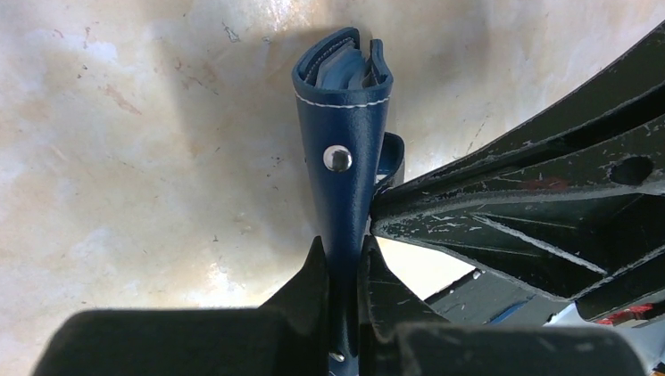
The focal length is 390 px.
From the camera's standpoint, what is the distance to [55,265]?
12.9 centimetres

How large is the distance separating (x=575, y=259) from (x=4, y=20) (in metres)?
0.176

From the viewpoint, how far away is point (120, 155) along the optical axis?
12.4 centimetres

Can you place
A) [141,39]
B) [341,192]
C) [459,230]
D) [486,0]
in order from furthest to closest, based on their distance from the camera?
[486,0]
[459,230]
[141,39]
[341,192]

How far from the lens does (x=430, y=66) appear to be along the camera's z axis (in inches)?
6.55

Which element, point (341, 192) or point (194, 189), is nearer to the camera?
point (341, 192)

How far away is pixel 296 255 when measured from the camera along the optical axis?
176mm

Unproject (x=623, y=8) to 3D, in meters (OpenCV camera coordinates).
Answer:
(0.166, -0.103, 0.212)

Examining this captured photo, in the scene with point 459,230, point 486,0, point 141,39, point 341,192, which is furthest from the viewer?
point 486,0

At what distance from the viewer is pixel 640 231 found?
11.3 cm

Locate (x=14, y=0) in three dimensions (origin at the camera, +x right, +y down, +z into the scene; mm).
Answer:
(-78, -46, 99)

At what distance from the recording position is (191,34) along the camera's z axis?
0.392 ft

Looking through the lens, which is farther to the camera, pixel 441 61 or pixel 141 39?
pixel 441 61

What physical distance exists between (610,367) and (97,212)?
0.140 metres

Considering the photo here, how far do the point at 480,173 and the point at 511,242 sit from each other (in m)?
0.034

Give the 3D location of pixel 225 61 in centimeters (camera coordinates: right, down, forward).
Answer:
(-3.5, -4.1, 12.7)

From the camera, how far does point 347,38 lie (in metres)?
0.131

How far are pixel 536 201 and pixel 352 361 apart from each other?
0.078 metres

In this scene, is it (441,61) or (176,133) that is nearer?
(176,133)

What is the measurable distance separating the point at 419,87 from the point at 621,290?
0.108 metres

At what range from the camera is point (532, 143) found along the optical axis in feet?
0.379

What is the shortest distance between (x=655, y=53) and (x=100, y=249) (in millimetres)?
181

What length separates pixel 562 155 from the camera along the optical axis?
0.115 metres
